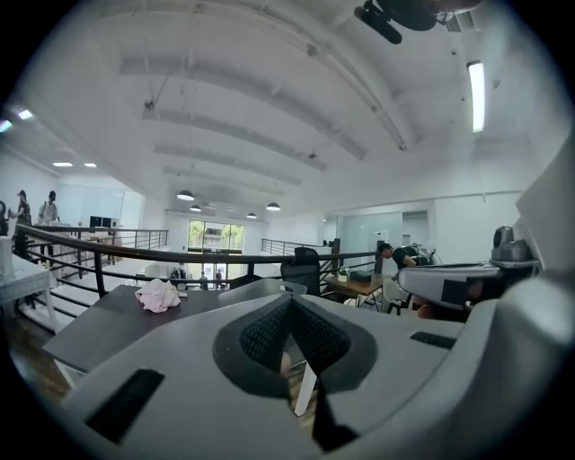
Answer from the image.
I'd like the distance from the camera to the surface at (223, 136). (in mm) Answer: 2872 mm, roughly.
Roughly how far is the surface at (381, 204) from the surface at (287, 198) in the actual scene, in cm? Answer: Approximately 401.8 cm.
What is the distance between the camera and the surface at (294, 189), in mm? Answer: I'd estimate 5852 mm.
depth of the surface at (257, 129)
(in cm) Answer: Somewhere near 281.3 cm.
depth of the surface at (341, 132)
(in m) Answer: The camera is 2.526 m from the surface at (341, 132).
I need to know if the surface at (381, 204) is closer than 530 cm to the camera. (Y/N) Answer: Y
